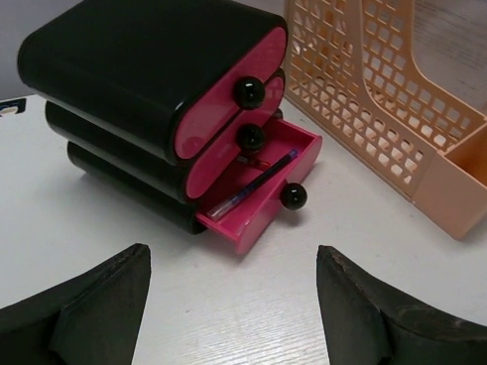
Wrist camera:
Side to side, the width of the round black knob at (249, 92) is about 2.8 centimeters.
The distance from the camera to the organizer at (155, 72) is 33.0 centimeters.
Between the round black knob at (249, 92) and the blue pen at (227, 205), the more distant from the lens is the blue pen.
